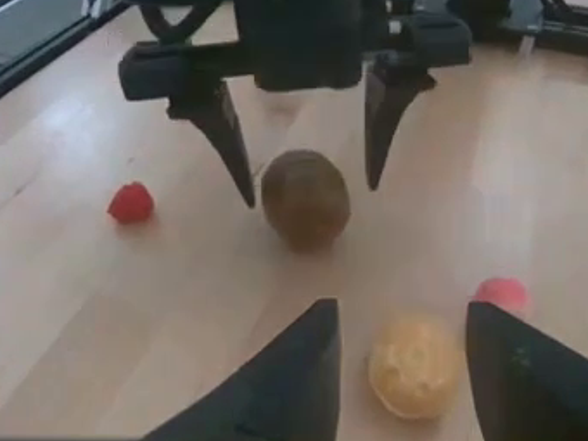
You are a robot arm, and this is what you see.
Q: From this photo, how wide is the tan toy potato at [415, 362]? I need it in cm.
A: Maybe 4.2 centimetres.
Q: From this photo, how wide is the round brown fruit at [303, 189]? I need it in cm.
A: Maybe 5.1 centimetres.
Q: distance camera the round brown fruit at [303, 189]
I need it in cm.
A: The camera is 32.4 centimetres from the round brown fruit at [303, 189].
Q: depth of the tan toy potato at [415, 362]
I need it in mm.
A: It's roughly 255 millimetres from the lens.
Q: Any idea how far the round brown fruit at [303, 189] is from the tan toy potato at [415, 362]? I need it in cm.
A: ~12.2 centimetres
